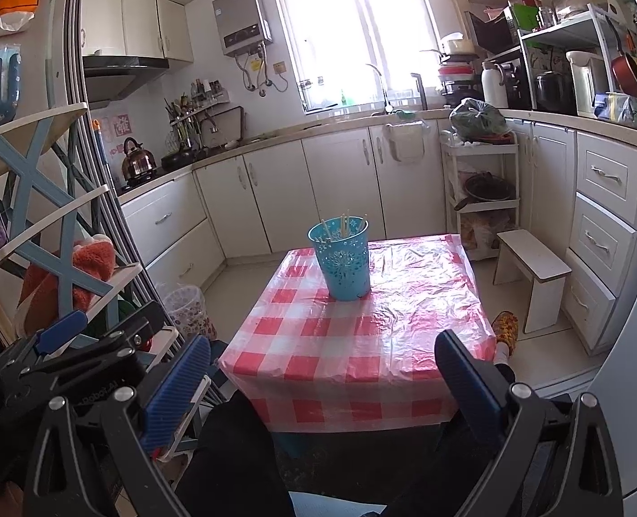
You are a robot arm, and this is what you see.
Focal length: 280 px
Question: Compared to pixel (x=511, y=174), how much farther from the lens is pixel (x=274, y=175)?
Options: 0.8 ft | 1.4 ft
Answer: 1.4 ft

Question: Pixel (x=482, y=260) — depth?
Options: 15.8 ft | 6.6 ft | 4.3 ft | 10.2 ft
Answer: 4.3 ft

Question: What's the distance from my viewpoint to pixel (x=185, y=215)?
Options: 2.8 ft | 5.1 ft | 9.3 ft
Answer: 5.1 ft

